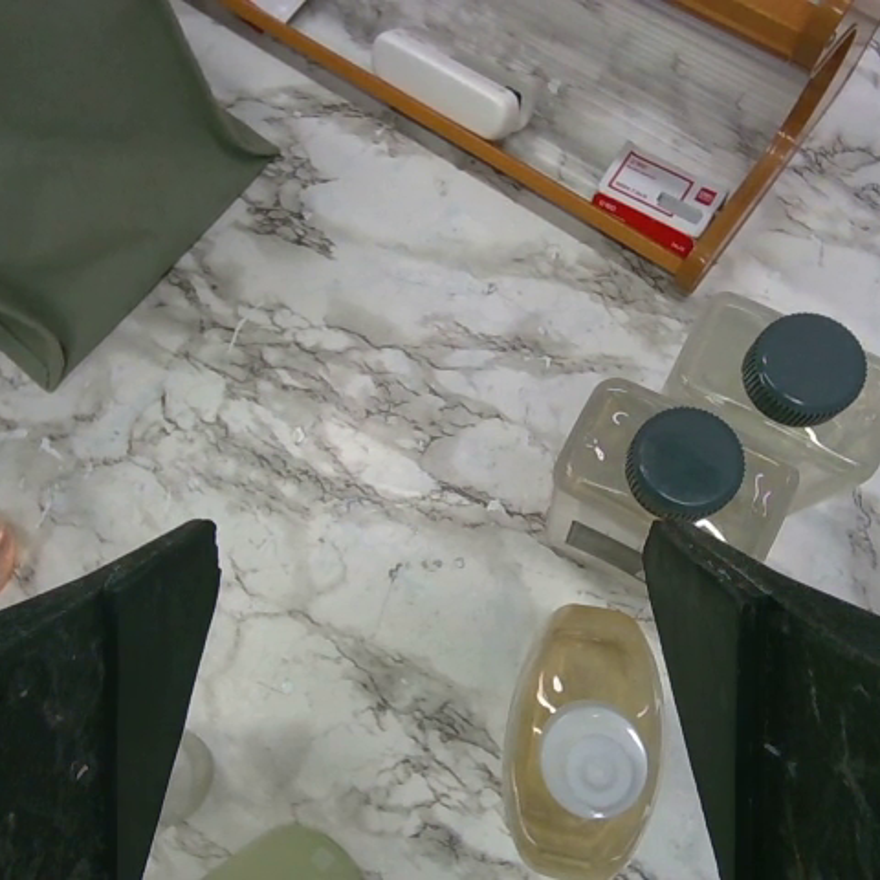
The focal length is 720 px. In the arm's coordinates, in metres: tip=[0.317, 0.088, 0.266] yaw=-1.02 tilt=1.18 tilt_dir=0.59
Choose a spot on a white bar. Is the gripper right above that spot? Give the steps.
White bar: pixel (448, 83)
Spot straight below the gripper: (489, 614)
Error right in the picture ≈ -0.015 m
Error up in the picture ≈ 0.310 m
Picture right, in the arm's axes = (cos(yaw), sin(yaw)) = (cos(-1.02), sin(-1.02)) = (0.523, -0.852)
Picture up, in the arm's axes = (-sin(yaw), cos(yaw)) = (0.852, 0.523)
Move = error right × picture right + error up × picture up = -0.015 × (0.523, -0.852) + 0.310 × (0.852, 0.523) = (0.256, 0.175) m
New position = tip + move = (0.317, 0.088) + (0.256, 0.175) = (0.573, 0.263) m
Length of the move = √(0.256² + 0.175²) = 0.310 m
Lined up (within 0.02 m)? 0.310 ≥ 0.02, so no
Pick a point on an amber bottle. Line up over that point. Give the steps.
Amber bottle: pixel (585, 734)
Spot straight below the gripper: (489, 614)
Error right in the picture ≈ 0.035 m
Error up in the picture ≈ -0.046 m
Picture right, in the arm's axes = (cos(yaw), sin(yaw)) = (cos(-1.02), sin(-1.02)) = (0.523, -0.852)
Picture up, in the arm's axes = (-sin(yaw), cos(yaw)) = (0.852, 0.523)
Move = error right × picture right + error up × picture up = 0.035 × (0.523, -0.852) + (-0.046) × (0.852, 0.523) = (-0.021, -0.054) m
New position = tip + move = (0.317, 0.088) + (-0.021, -0.054) = (0.296, 0.034) m
Length of the move = √((-0.021)² + (-0.054)²) = 0.058 m
Lined up to begin with (within 0.02 m)? 0.058 ≥ 0.02, so no
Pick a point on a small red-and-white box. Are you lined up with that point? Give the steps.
Small red-and-white box: pixel (664, 187)
Spot straight below the gripper: (489, 614)
Error right in the picture ≈ 0.111 m
Error up in the picture ≈ 0.239 m
Picture right, in the arm's axes = (cos(yaw), sin(yaw)) = (cos(-1.02), sin(-1.02)) = (0.523, -0.852)
Picture up, in the arm's axes = (-sin(yaw), cos(yaw)) = (0.852, 0.523)
Move = error right × picture right + error up × picture up = 0.111 × (0.523, -0.852) + 0.239 × (0.852, 0.523) = (0.262, 0.030) m
New position = tip + move = (0.317, 0.088) + (0.262, 0.030) = (0.579, 0.118) m
Length of the move = √(0.262² + 0.030²) = 0.264 m
Lined up (within 0.02 m)? 0.264 ≥ 0.02, so no
